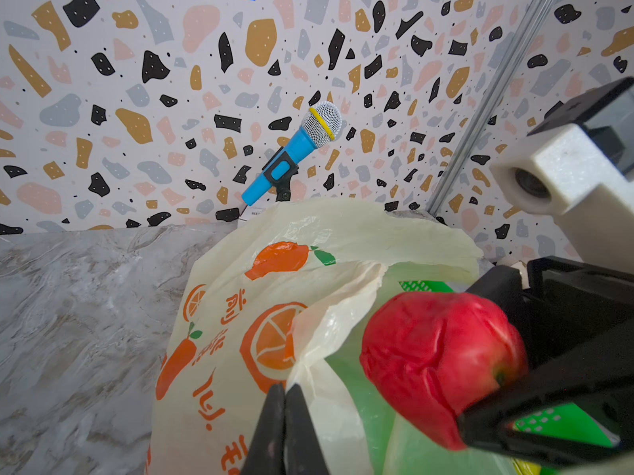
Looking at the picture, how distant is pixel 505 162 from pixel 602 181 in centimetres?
3.4

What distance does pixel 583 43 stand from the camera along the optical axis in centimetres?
63.6

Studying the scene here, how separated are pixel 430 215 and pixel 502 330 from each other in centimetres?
82.6

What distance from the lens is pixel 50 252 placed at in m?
0.40

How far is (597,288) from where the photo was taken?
0.14 meters

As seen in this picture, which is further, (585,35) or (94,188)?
(585,35)

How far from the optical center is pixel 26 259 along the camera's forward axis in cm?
38.2

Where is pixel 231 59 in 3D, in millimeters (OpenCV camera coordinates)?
(-149, -283, 456)

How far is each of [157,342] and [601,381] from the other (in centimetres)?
41.0

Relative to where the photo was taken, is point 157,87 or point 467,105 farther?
point 467,105

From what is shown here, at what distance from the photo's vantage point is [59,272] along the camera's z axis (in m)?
0.38

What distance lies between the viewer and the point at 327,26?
1.644ft

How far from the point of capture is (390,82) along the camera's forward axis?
624 millimetres

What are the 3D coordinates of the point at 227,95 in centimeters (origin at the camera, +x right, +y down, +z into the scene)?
(-16.7, -24.2, 48.2)

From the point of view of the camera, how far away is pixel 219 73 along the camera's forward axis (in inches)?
17.98

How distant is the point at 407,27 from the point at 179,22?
43.3cm

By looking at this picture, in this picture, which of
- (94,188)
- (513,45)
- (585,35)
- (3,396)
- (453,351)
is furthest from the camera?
(513,45)
